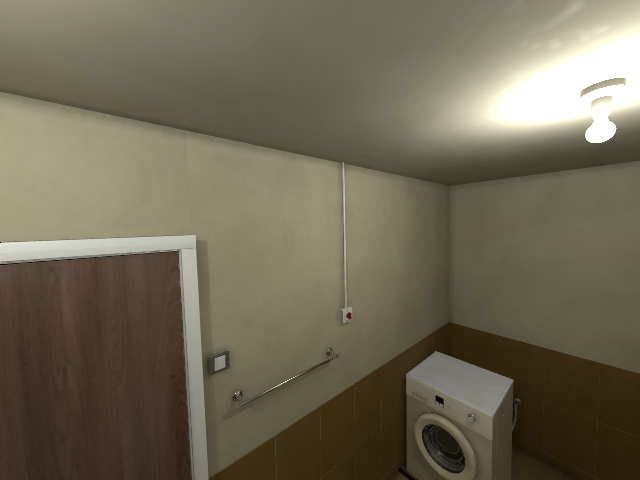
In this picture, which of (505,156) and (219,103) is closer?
(219,103)

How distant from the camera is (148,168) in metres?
0.885

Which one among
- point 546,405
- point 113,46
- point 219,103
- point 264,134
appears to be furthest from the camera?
point 546,405

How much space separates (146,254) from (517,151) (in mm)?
1859

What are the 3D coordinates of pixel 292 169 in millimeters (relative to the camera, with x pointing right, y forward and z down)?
(-145, 1288, -372)

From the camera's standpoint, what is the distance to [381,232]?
1814 mm

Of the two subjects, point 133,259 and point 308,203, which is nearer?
point 133,259

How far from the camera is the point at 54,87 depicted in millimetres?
653

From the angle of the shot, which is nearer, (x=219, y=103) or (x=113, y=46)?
(x=113, y=46)

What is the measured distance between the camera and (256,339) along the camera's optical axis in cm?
118.2

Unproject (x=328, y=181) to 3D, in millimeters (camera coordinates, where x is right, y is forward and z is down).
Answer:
(51, 1456, -349)

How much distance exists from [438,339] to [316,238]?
76.19 inches

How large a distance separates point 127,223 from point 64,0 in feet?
2.005

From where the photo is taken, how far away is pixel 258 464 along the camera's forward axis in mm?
1205

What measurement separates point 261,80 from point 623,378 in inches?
115.92

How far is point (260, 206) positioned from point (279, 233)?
0.167 meters

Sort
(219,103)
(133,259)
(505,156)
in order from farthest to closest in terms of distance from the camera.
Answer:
1. (505,156)
2. (133,259)
3. (219,103)

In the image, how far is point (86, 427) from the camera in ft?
2.502

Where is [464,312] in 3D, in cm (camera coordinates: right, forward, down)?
(150.0, 253.4, 75.3)

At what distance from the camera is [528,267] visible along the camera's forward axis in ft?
6.961

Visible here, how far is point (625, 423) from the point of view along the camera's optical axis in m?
1.756

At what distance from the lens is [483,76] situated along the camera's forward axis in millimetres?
649

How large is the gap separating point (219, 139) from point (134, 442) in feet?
3.825
